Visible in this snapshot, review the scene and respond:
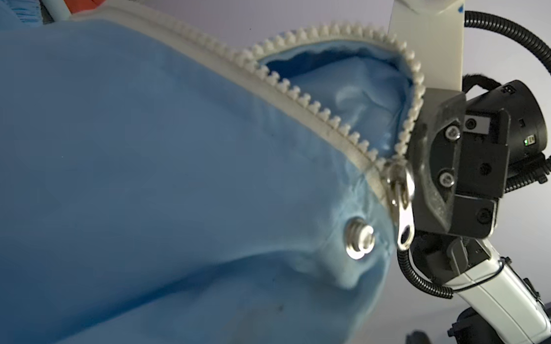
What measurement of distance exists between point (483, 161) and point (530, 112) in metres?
0.09

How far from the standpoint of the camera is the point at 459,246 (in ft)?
0.76

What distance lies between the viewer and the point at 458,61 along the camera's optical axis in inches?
5.46

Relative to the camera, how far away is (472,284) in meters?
0.28

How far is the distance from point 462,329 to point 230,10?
0.68m

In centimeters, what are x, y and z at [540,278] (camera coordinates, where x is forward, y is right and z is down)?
(65.4, 60.2, 23.1)

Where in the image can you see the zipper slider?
[402, 200]

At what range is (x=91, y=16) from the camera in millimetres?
88

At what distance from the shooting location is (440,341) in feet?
2.48

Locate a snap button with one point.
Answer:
(359,239)

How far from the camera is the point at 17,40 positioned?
0.09 m

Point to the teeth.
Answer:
[325,113]

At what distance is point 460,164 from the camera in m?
0.14

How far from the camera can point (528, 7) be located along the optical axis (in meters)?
0.53

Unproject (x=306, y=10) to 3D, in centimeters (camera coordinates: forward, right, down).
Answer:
(66.6, 6.6, -30.2)
